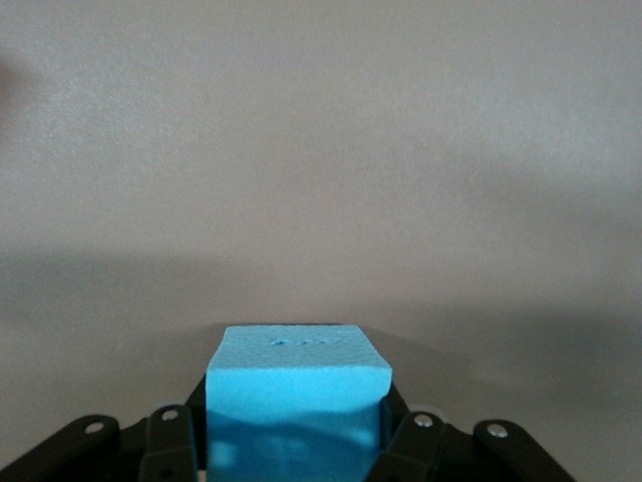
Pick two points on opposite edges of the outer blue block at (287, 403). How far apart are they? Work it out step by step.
True size ≈ 5.3 cm
Opposite edges: (207, 403), (378, 403)
Apparent size = 378 - 207 = 171 px
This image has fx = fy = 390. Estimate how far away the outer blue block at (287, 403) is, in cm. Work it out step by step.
Depth = focal length * true size / apparent size = 390 * 5.3 / 171 = 12.1 cm
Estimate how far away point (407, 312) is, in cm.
18.8
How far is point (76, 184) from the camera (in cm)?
17.7
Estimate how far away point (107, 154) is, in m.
0.176
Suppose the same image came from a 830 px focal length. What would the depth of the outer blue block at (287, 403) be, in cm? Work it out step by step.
Depth = focal length * true size / apparent size = 830 * 5.3 / 171 = 25.7 cm
